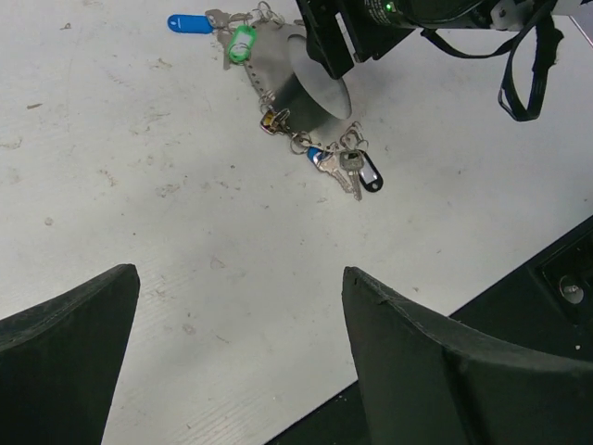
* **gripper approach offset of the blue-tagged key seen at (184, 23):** 34.3 cm.
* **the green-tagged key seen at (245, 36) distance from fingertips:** 34.8 cm.
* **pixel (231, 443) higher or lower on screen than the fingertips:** Lower.
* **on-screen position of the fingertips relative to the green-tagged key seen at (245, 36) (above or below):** Below.
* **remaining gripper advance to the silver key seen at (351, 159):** 23.5 cm.
